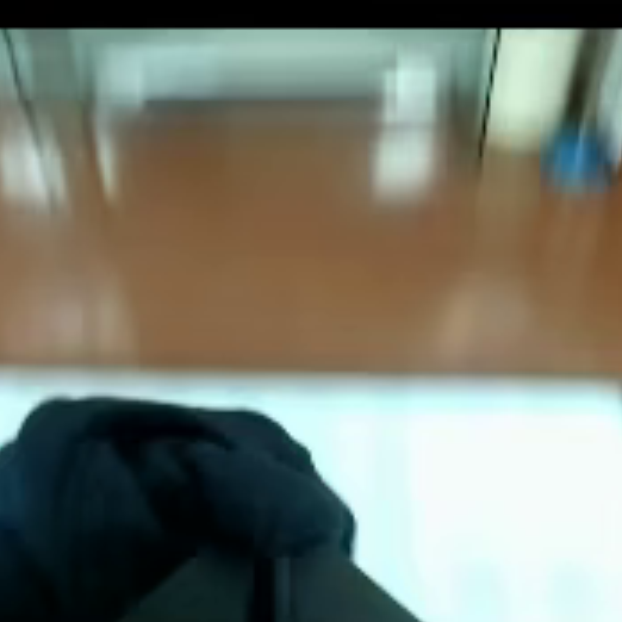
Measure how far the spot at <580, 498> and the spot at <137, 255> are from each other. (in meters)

0.557 meters

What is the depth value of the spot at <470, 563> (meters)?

0.701 meters

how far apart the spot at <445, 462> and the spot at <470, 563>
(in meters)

0.105 meters

